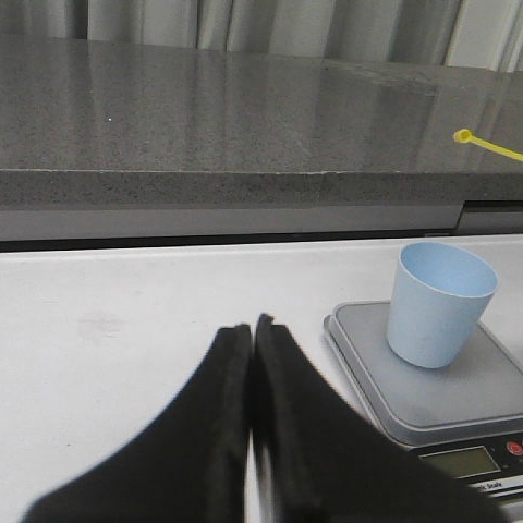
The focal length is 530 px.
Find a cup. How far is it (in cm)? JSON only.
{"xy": [423, 338], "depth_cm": 41.7}
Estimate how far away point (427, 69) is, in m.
1.234
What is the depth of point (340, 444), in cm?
7.1
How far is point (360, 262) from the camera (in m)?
0.642
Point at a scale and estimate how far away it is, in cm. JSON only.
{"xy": [472, 416], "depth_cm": 40.1}
